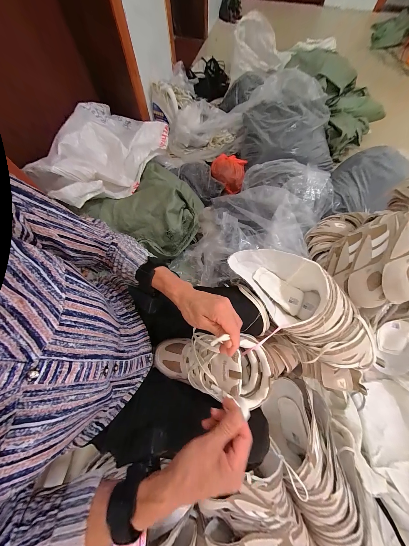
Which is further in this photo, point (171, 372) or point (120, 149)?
point (120, 149)

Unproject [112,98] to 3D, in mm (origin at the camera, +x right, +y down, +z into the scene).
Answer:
(-503, -953, 1029)

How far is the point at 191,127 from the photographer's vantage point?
1123 mm

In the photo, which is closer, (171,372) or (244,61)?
(171,372)

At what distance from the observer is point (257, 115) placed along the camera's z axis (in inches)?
39.09

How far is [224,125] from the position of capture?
1099 mm

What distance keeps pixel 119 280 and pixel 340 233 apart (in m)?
0.715

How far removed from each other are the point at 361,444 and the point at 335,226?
0.726 m

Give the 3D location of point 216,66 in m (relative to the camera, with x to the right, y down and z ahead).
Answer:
(0.078, -1.389, 1.266)

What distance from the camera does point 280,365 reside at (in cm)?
49.6

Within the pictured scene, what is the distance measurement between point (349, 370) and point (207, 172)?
978 mm

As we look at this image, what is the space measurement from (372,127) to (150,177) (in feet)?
5.053

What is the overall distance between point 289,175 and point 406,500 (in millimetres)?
1197

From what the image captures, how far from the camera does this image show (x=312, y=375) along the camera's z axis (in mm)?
481

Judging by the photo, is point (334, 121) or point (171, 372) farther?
point (334, 121)

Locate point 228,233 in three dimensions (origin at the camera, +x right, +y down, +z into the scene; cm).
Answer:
(8.6, -14.1, 68.2)

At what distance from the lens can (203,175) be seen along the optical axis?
96.0 centimetres

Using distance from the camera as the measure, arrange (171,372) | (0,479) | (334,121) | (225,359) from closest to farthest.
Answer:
(0,479), (225,359), (171,372), (334,121)

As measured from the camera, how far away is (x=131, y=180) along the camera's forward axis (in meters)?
0.889

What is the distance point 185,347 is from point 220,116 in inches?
51.23

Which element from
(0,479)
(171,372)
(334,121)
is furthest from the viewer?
(334,121)

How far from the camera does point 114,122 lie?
969 millimetres

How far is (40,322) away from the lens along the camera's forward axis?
18.3 centimetres
